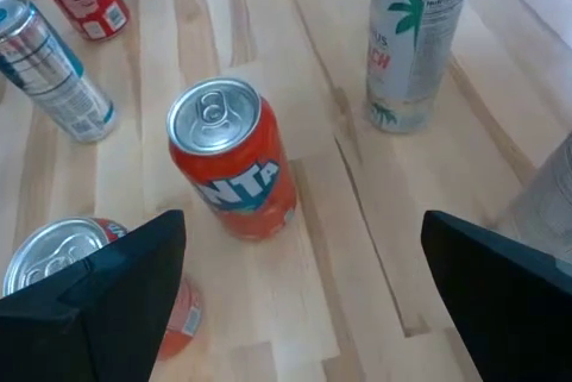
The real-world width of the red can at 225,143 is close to six centimetres.
